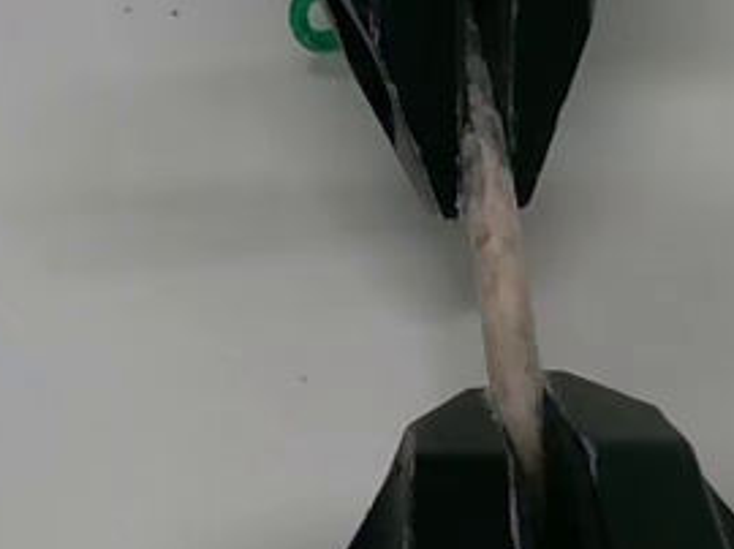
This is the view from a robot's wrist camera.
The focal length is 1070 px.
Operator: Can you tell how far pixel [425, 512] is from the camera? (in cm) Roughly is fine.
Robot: The depth is 7 cm.
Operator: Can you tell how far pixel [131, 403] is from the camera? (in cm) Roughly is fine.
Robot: The depth is 12 cm.
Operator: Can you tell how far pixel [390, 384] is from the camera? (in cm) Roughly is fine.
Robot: The depth is 12 cm.
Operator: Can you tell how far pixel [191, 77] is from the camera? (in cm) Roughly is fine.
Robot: The depth is 14 cm.
